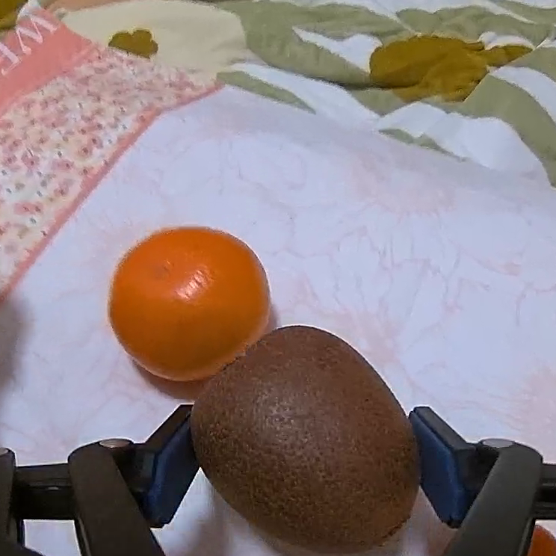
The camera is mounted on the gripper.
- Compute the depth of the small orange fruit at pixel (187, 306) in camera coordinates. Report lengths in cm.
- About 18.2 centimetres.
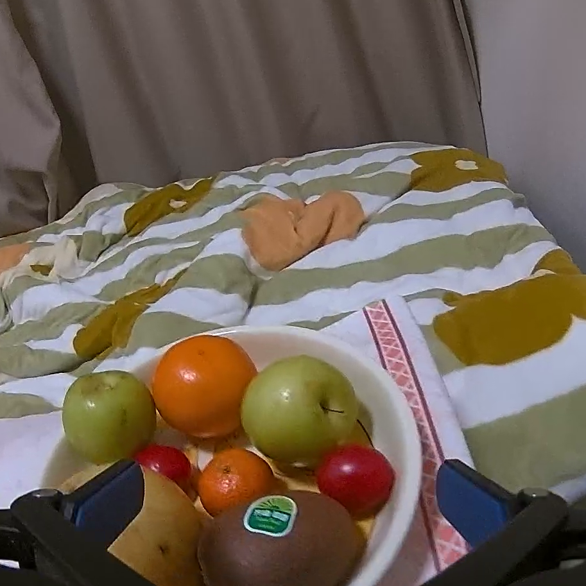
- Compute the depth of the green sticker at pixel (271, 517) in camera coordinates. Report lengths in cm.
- About 17.2 centimetres.
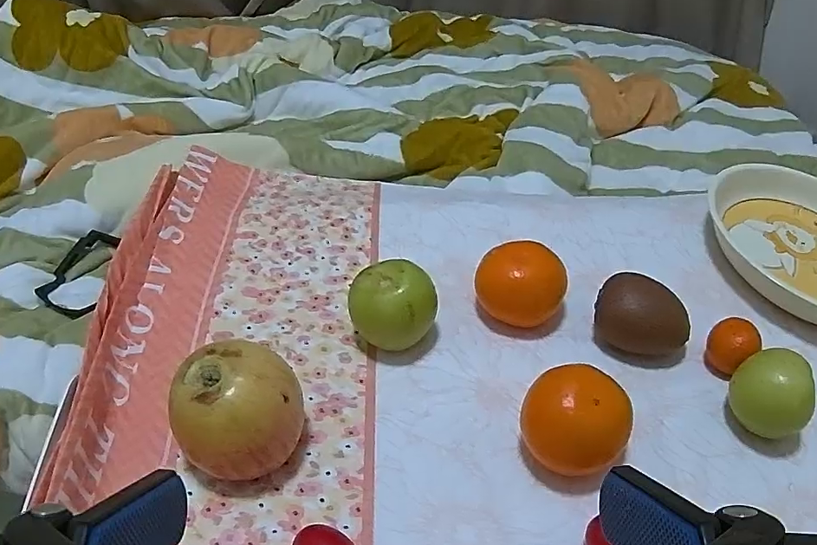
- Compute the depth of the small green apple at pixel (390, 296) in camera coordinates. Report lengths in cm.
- About 36.7 centimetres.
